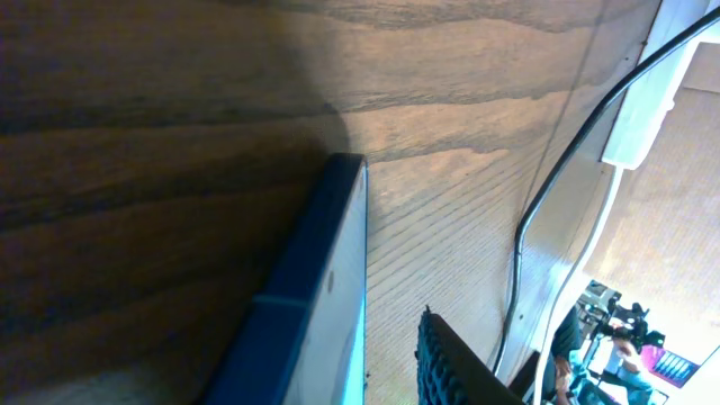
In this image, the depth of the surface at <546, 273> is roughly 13 in.
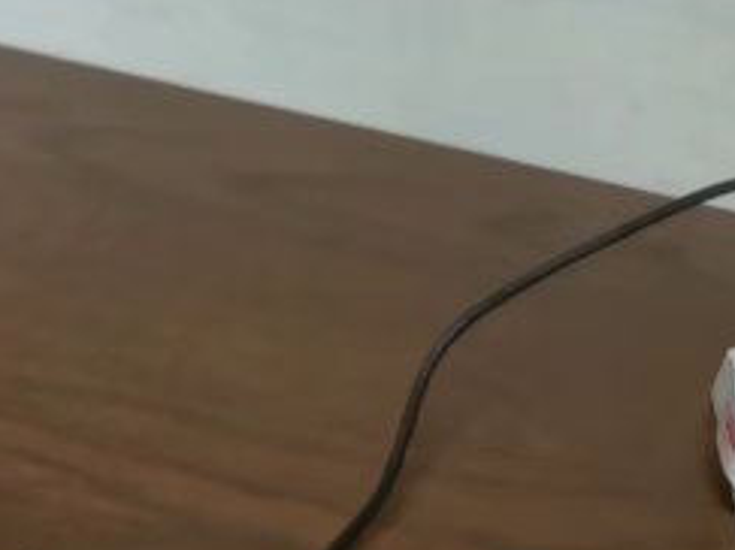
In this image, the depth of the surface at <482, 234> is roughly 21 in.
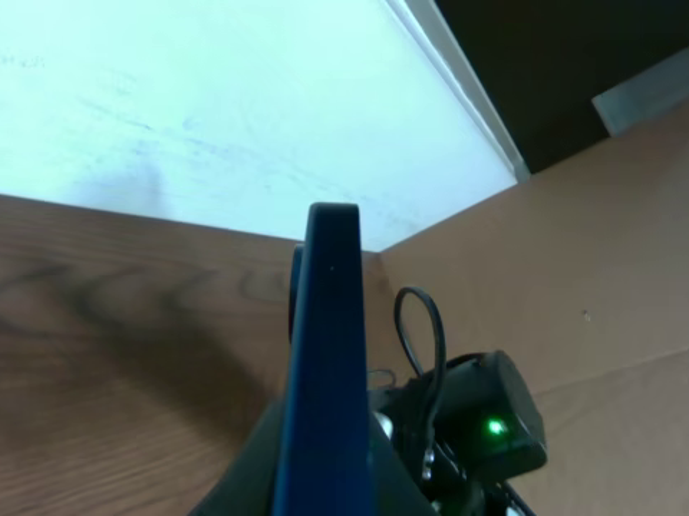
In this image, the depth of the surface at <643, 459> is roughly 34 in.
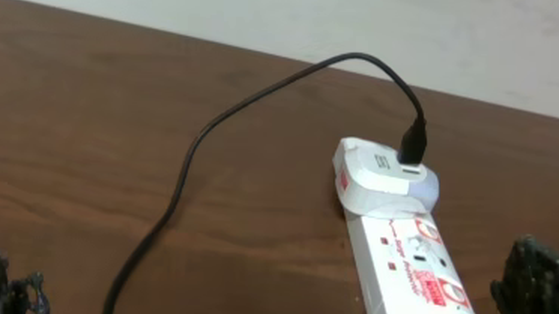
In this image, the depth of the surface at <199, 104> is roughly 19 in.
